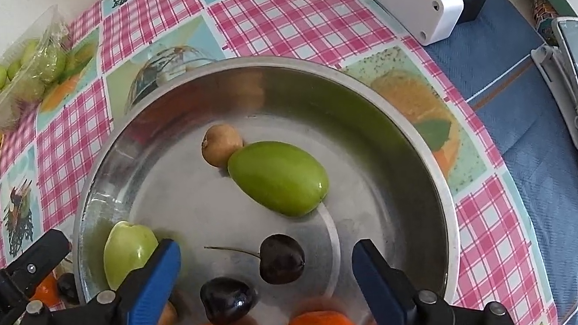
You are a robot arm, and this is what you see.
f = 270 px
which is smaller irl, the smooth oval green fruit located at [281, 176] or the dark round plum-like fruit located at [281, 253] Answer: the dark round plum-like fruit
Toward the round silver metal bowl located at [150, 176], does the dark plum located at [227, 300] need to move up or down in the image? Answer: up
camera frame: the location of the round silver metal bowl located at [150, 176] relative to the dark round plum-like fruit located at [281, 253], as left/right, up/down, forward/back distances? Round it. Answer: left: 9 cm, up: 4 cm and forward: 5 cm
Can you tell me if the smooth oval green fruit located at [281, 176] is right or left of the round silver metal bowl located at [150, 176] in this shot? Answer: right
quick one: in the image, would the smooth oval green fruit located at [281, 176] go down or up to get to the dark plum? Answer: down
